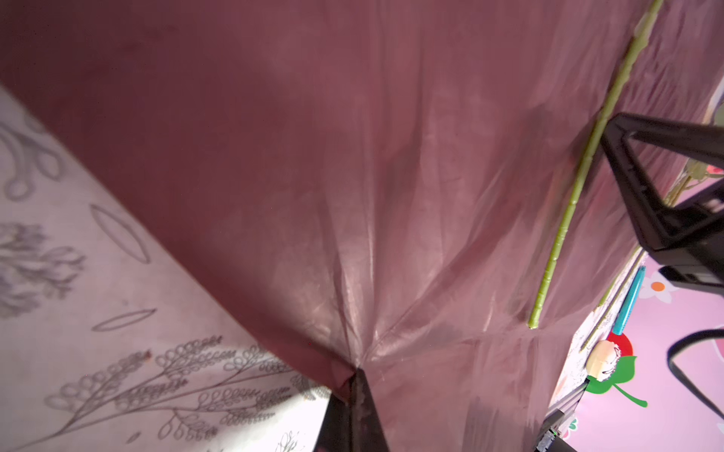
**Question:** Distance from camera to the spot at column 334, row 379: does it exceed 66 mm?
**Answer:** yes

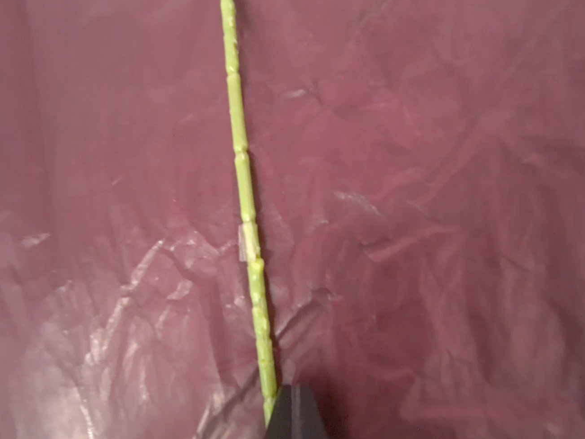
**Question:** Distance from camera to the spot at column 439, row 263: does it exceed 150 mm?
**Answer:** no

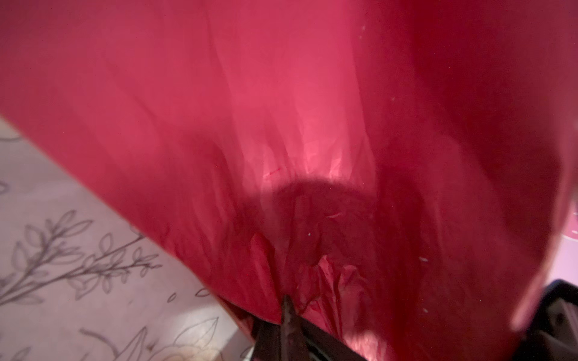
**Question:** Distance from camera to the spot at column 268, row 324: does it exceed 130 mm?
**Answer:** no

